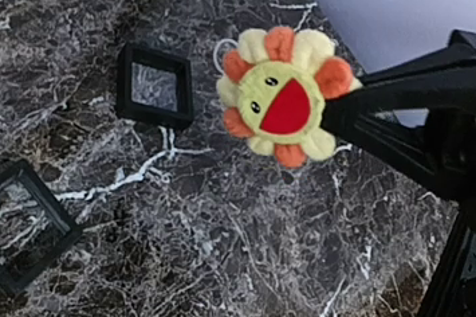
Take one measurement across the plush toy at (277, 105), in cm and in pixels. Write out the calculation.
Physical span ≈ 6.3 cm
Endpoints: (259, 154), (308, 30)
Span in pixels = √((308 − 259)² + (154 − 30)²) = 133 px
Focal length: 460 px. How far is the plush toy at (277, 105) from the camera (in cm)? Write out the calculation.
Distance = focal length × physical span / span in pixels = 460 × 6.3 / 133 = 21.8 cm
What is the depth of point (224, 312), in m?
0.365
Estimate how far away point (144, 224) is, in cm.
35.1
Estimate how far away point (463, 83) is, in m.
0.189
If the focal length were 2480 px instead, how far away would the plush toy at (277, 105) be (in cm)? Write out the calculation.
Distance = focal length × physical span / span in pixels = 2480 × 6.3 / 133 = 117.5 cm
